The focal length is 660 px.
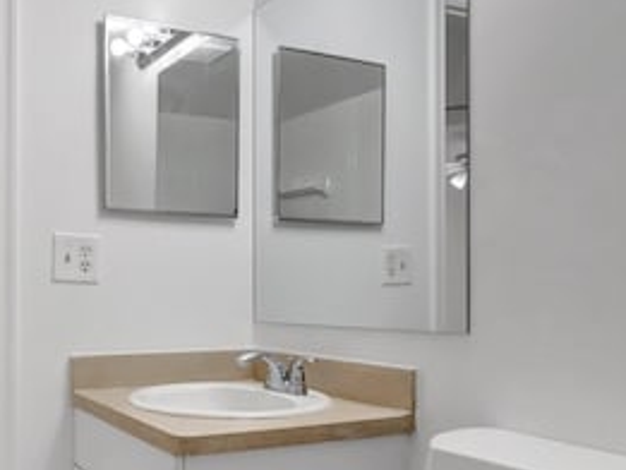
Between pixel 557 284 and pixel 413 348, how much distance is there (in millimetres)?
344

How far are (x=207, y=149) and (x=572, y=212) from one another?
38.4 inches

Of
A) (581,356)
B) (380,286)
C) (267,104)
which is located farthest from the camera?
(267,104)

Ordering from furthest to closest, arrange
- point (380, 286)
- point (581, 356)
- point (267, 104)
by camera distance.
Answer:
point (267, 104)
point (380, 286)
point (581, 356)

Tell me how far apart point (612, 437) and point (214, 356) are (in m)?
1.00

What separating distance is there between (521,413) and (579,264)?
0.28 m

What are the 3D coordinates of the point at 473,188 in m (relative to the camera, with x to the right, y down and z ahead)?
(0.29, -0.08, 1.38)

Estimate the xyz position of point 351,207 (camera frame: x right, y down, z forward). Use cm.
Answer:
(8, -6, 169)

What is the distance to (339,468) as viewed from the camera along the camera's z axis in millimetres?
1306

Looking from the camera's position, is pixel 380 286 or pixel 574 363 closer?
pixel 574 363

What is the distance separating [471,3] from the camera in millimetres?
1408

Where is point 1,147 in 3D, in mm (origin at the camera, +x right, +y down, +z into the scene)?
(-756, -216, 1505)

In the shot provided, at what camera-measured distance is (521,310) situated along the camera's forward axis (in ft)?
4.17

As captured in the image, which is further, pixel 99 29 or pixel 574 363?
pixel 99 29

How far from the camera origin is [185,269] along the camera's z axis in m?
1.80

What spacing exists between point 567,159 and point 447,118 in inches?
11.1

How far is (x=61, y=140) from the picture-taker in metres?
1.61

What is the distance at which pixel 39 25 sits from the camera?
1.59 meters

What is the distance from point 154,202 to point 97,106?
0.29 m

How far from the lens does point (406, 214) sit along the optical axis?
1523 millimetres

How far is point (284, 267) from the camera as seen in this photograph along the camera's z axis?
5.97 feet

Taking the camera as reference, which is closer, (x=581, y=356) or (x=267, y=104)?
(x=581, y=356)

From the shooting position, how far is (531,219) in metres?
1.27
